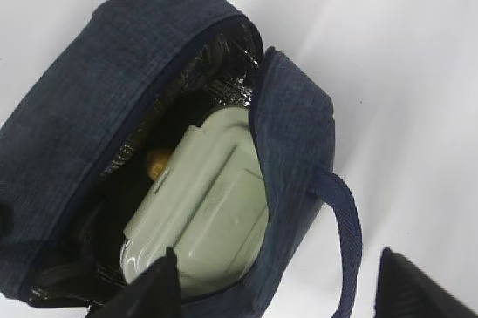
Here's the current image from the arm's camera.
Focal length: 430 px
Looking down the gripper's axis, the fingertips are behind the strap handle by 0.136 metres.
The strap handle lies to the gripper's right.
